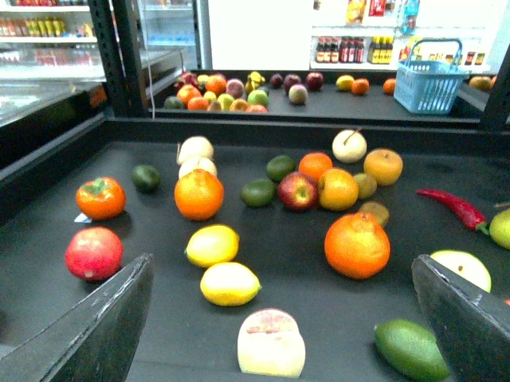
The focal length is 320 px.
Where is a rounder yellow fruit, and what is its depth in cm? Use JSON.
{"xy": [211, 245], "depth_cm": 51.3}
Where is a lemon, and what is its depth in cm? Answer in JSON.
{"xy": [229, 283], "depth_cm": 44.7}
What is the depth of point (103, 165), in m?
0.88
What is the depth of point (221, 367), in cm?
38.1
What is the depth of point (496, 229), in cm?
57.9
